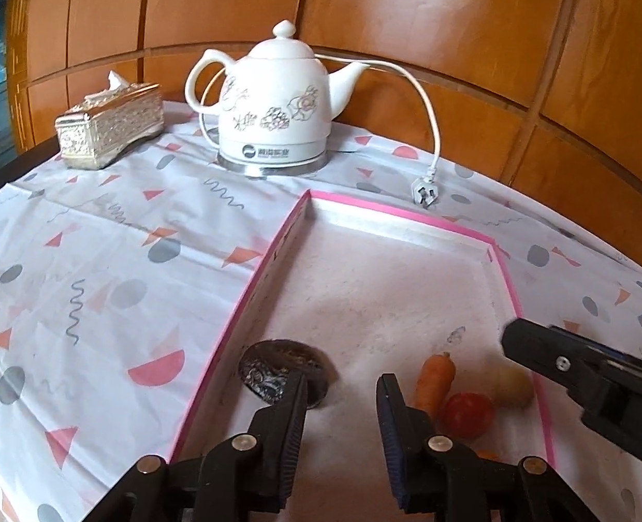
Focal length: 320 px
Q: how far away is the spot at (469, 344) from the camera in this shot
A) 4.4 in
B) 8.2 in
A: B)
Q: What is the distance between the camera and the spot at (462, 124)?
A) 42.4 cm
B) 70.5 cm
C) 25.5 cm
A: A)
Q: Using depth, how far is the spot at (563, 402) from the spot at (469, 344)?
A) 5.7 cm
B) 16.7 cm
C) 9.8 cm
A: C)
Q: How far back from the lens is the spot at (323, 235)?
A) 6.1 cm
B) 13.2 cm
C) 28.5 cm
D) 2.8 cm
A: C)
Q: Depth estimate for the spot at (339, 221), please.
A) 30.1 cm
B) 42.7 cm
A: A)
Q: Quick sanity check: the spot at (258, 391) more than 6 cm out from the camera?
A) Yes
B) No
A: A)
